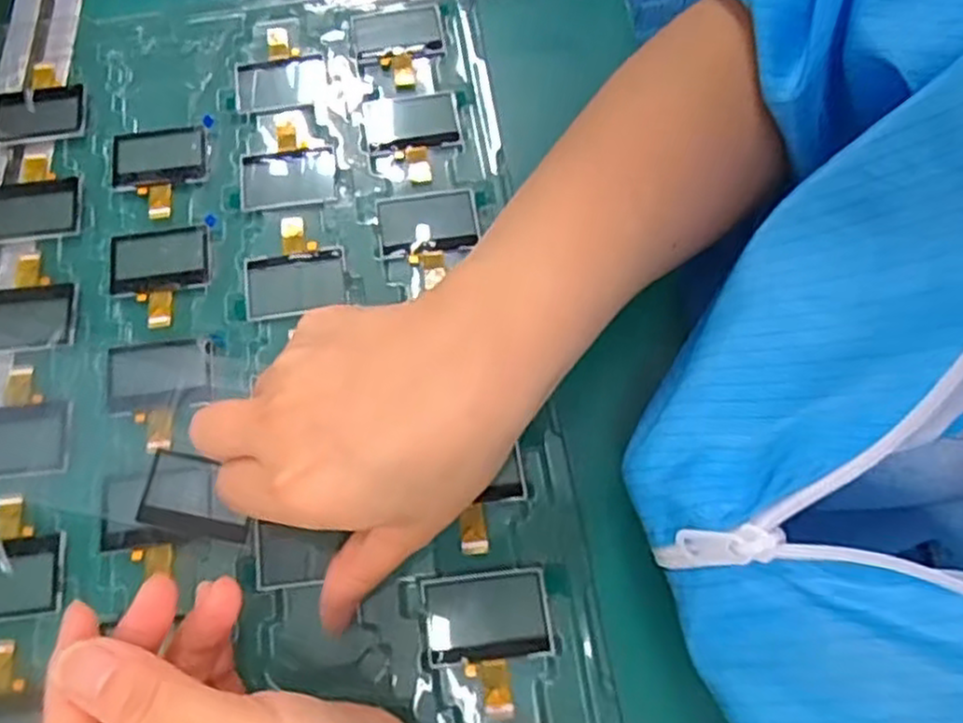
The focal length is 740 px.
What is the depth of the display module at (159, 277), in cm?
34.2
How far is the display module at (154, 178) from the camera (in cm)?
36.3
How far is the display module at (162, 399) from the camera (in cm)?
32.0
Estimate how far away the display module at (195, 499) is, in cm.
30.2
